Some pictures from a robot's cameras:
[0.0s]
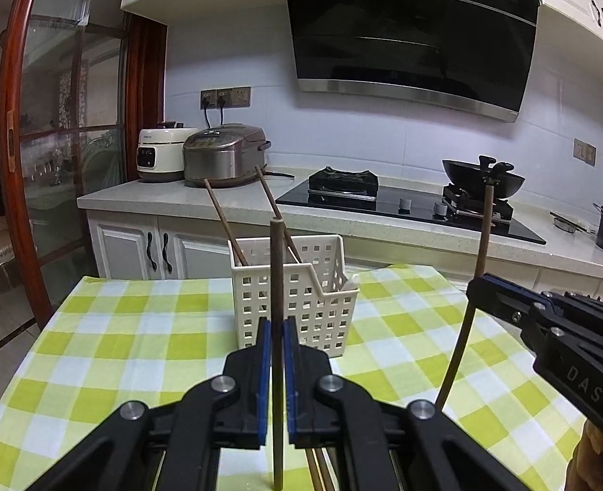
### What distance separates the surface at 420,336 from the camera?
About 43.1 cm

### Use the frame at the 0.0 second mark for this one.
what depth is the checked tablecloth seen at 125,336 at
About 37.3 cm

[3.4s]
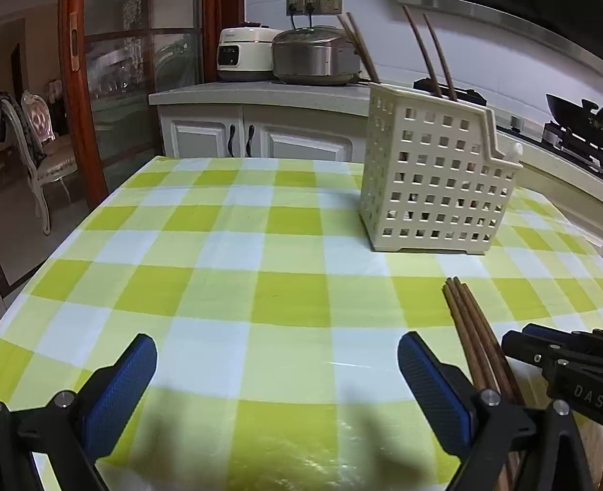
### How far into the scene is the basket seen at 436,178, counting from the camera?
About 23.3 cm

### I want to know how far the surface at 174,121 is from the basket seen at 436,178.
About 93.0 cm

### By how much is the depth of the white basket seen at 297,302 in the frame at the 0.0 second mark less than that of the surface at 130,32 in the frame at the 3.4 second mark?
44.6 cm

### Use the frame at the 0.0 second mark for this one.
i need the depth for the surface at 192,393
About 7.1 cm

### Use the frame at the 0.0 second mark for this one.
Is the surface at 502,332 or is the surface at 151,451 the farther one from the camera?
The surface at 502,332

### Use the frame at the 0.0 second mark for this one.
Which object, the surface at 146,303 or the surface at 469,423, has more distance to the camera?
The surface at 146,303

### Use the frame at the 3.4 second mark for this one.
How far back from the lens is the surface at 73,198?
About 196.2 cm

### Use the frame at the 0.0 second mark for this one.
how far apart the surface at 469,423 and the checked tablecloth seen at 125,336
About 48.9 cm

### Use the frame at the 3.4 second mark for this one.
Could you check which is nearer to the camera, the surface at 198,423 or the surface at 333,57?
The surface at 198,423

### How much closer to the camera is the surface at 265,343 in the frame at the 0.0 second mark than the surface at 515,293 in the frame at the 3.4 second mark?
13.4 cm

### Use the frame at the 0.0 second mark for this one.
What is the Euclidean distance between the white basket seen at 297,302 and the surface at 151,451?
About 27.4 cm

